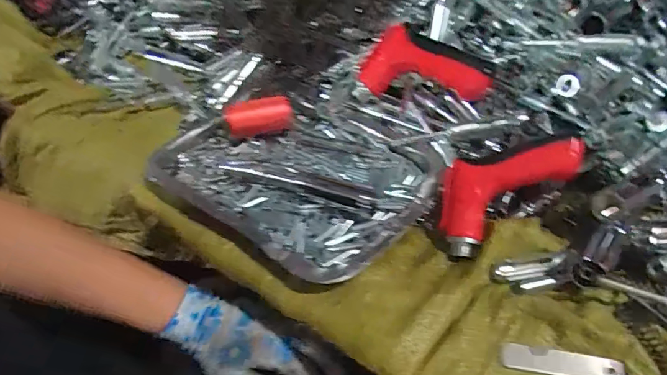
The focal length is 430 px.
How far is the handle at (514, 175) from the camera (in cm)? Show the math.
Edges: (448, 248), (583, 141)
Real size ≈ 14.6 cm
Size in pixels = sqrt((583 - 448)^2 + (248 - 141)^2) = 172 px
Depth = focal length * real size / size in pixels = 430 * 14.6 / 172 = 36.5 cm
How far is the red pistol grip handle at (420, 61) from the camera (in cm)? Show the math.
Edges: (371, 48), (480, 98)
Real size ≈ 11.9 cm
Size in pixels = sqrt((480 - 371)^2 + (98 - 48)^2) = 120 px
Depth = focal length * real size / size in pixels = 430 * 11.9 / 120 = 42.6 cm
